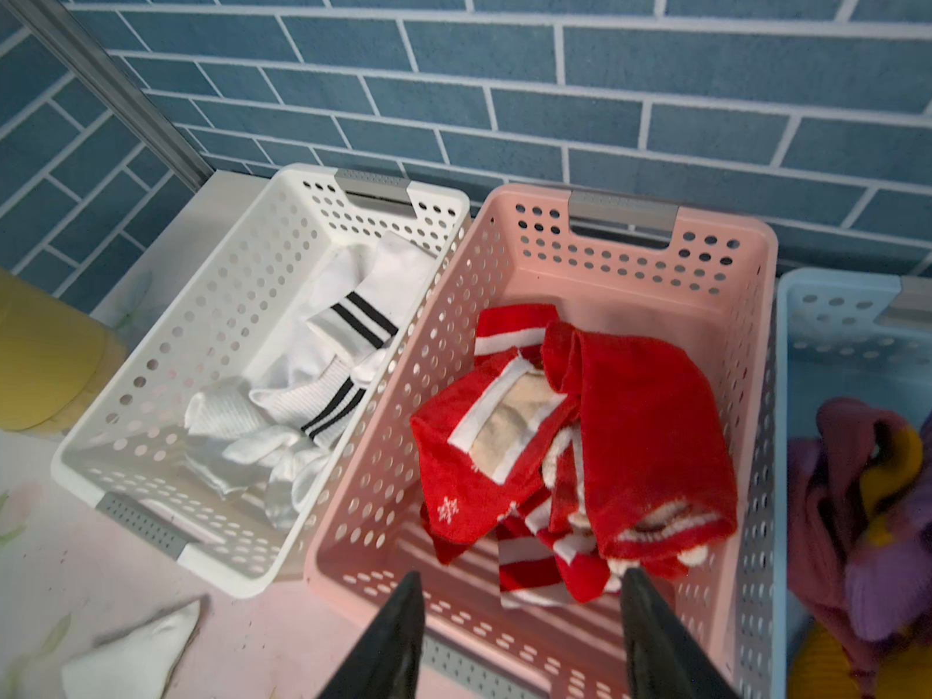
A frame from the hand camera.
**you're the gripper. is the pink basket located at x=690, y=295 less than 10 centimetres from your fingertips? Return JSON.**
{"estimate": false}

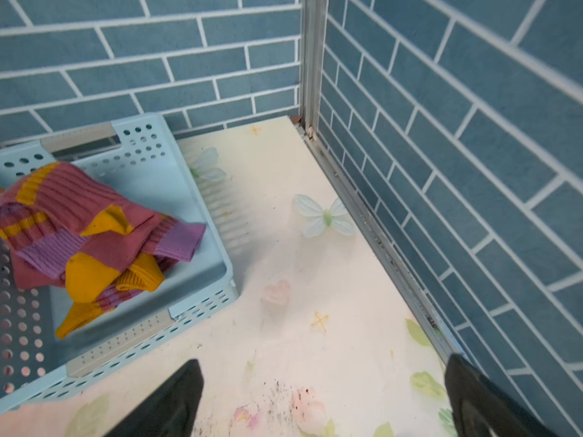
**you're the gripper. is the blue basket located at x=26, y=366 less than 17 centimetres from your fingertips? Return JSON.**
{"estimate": false}

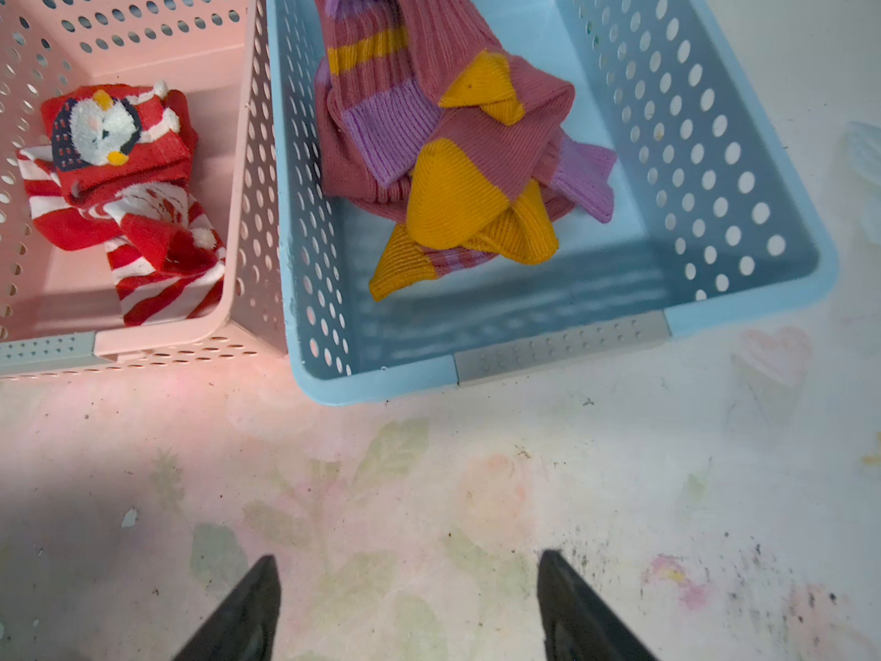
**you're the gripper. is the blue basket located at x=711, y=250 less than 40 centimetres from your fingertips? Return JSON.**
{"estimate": true}

